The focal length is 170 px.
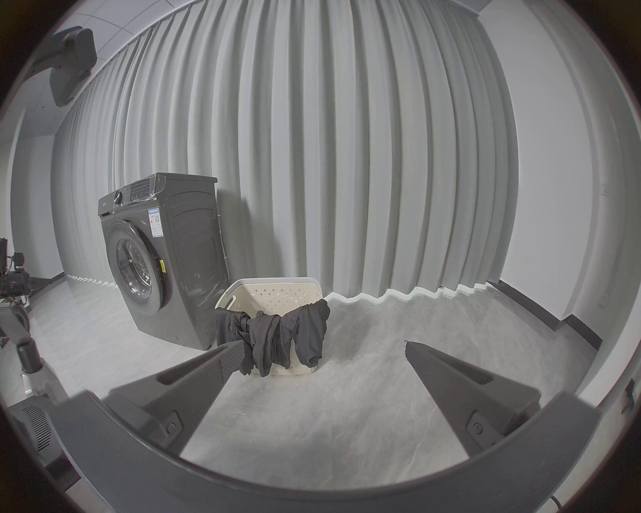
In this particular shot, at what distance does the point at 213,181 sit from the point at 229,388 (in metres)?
0.997

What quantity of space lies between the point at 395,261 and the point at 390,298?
278 millimetres

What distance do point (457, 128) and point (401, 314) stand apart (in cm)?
133.0

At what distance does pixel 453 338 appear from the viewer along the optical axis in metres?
0.761

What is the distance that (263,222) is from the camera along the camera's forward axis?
41.67 inches

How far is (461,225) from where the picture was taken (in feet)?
3.368

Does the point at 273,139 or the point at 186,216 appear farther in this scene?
the point at 273,139

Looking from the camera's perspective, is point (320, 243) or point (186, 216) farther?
point (320, 243)

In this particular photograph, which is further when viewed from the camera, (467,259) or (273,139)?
(467,259)

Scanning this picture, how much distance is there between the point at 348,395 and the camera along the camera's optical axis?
554 millimetres

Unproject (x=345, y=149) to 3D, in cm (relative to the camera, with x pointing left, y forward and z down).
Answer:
(-14.2, 91.6, -62.6)

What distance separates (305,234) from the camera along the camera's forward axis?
43.81 inches

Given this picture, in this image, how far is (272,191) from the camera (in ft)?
3.417

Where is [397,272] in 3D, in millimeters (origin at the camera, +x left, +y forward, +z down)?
(-548, 1186, 115)

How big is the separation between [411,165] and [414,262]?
634mm

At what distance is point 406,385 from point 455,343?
0.414 m

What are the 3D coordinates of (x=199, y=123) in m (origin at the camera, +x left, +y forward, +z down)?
(0.788, 0.812, -0.866)

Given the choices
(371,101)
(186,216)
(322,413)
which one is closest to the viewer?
(322,413)

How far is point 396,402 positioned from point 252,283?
77.6 centimetres

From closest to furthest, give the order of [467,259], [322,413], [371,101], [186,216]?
1. [322,413]
2. [186,216]
3. [371,101]
4. [467,259]

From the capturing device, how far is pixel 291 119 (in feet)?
2.702

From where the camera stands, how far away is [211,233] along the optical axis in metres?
0.821

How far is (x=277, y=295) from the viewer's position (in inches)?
30.71
